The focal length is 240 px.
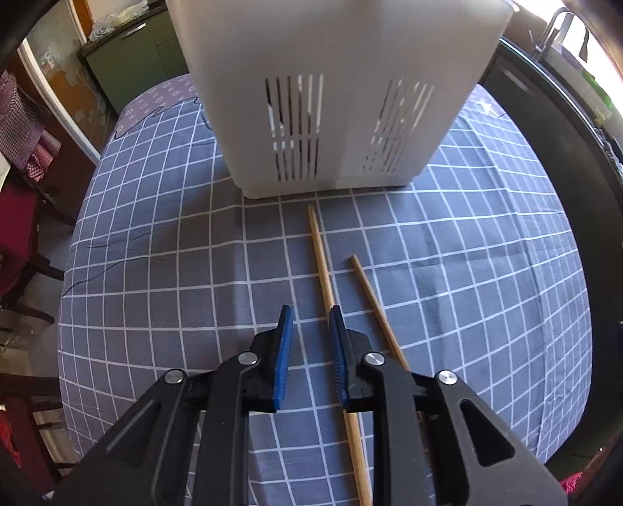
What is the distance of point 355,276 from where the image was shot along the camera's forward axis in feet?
0.489

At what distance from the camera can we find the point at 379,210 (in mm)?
165

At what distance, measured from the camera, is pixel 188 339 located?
133mm

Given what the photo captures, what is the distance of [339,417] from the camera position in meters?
0.120

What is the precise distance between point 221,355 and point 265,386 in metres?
0.077

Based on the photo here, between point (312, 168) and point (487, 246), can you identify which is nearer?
point (312, 168)

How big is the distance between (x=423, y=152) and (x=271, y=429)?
19.7 cm

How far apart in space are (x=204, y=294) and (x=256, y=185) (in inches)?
3.07

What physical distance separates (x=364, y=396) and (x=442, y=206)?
160mm

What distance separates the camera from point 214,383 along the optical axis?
0.063 metres

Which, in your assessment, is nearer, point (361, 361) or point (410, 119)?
point (361, 361)

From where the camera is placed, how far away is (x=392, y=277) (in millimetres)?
149

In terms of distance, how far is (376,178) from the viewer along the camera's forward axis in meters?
0.157

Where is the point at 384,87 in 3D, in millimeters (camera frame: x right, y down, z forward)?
(33, -74, 83)

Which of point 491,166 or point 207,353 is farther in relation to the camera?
point 491,166

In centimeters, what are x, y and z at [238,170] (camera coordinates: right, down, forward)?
(-4.2, -5.0, 13.1)

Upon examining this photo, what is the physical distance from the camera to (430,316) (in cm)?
14.1
